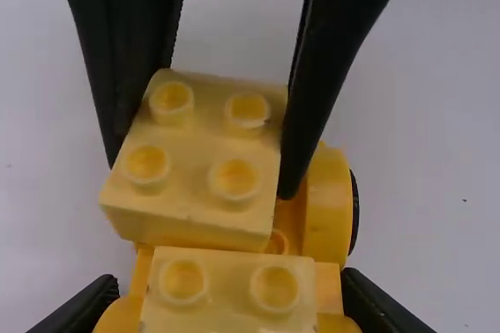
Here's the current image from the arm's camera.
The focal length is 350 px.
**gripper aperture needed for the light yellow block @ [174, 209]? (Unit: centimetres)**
3.2 centimeters.

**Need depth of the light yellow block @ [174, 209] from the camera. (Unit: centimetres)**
6.4 centimeters.

